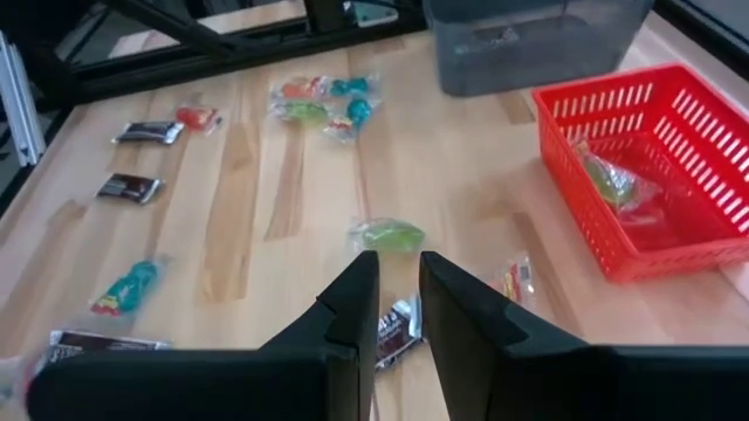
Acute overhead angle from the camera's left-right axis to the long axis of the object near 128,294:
68°
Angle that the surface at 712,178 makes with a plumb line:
12°
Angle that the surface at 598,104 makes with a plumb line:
12°
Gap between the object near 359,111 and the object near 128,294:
8 inches
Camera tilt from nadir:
39°
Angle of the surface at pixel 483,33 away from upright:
4°
